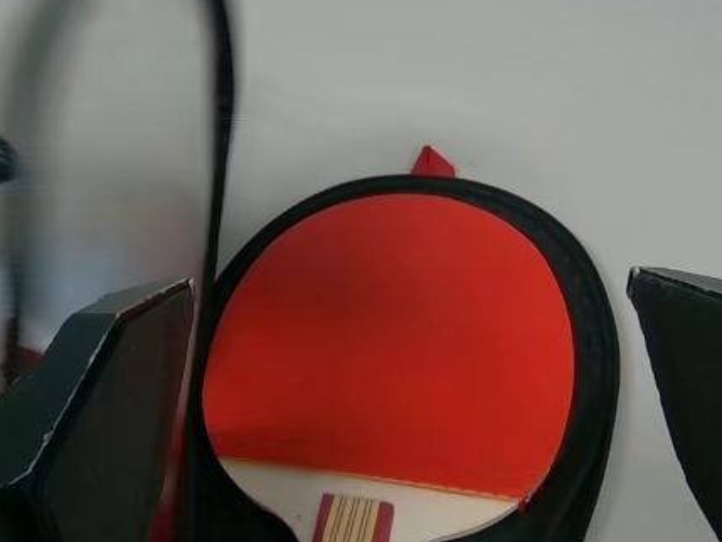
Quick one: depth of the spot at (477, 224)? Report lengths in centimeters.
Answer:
28.0
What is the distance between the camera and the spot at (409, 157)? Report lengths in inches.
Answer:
12.4
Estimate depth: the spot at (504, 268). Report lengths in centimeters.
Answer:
26.5
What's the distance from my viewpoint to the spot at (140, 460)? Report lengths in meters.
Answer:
0.077
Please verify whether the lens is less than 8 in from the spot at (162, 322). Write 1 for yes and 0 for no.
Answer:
1
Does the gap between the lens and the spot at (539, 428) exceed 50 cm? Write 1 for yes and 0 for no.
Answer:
0
